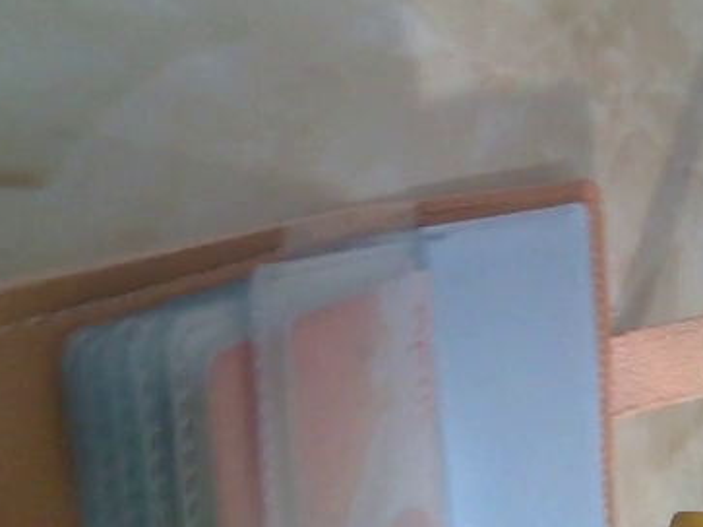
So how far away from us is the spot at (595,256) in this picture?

0.166m.

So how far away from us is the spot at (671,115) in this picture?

0.216m.

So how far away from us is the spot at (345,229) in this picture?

0.121m.

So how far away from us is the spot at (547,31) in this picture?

0.169m.

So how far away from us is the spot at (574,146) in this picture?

0.178m.

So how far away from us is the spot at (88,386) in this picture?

0.071m.

